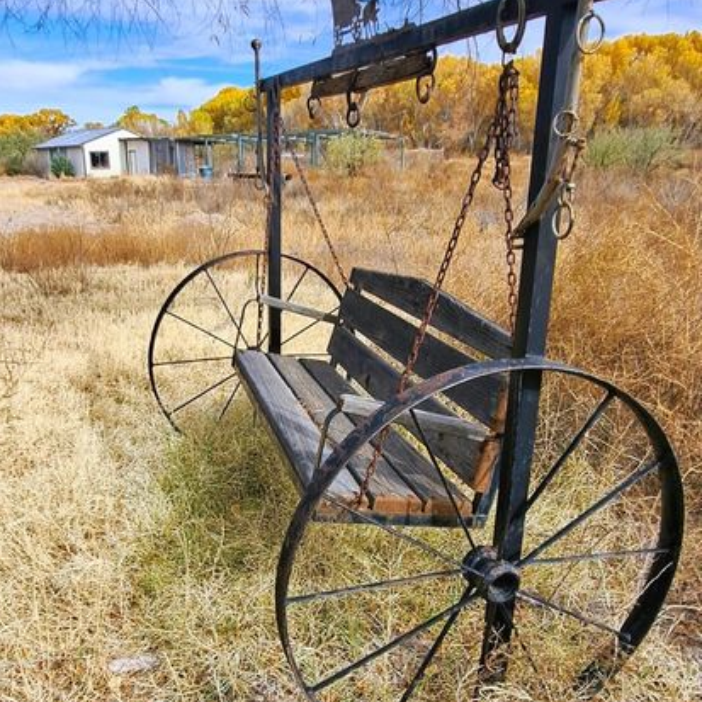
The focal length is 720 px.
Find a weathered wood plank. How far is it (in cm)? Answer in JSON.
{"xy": [405, 458], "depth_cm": 196.9}
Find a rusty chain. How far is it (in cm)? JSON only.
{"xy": [502, 182], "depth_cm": 153.0}
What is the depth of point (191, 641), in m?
1.97
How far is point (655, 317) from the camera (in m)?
2.92
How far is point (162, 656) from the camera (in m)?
1.96
